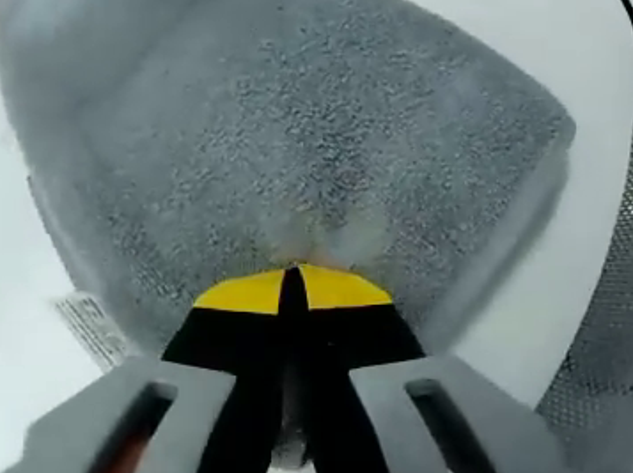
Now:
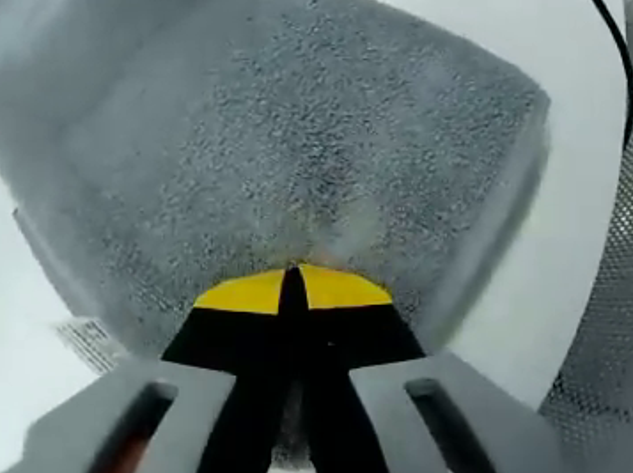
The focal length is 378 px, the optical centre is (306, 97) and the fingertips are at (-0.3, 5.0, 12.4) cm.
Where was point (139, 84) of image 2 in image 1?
[163, 64]
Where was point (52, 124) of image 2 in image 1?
[73, 98]
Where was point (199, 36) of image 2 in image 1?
[227, 20]
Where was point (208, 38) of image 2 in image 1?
[235, 23]
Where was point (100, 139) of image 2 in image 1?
[118, 117]
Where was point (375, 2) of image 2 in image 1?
[409, 4]
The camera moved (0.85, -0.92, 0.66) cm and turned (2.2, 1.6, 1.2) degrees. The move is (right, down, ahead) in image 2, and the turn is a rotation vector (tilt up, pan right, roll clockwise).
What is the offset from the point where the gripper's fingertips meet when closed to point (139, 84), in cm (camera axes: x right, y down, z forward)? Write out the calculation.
In image 1: (163, 64)
Lens distortion: too large to triangulate
Depth: about 15.8 cm
Right of the camera: about -7.5 cm
Down from the camera: about -0.6 cm
From the fingertips = (right, down, depth) - fingertips = (-7.5, -0.6, 15.8) - (-0.3, 5.0, 12.4) = (-7.2, -5.6, 3.4) cm
Between the fingers? no
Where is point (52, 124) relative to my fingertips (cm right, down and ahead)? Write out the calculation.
In image 1: (73, 98)
Lens distortion: too large to triangulate
Depth: about 15.0 cm
Right of the camera: about -12.1 cm
Down from the camera: about 1.3 cm
From the fingertips = (right, down, depth) - fingertips = (-12.1, 1.3, 15.0) - (-0.3, 5.0, 12.4) = (-11.8, -3.7, 2.6) cm
Between the fingers? no
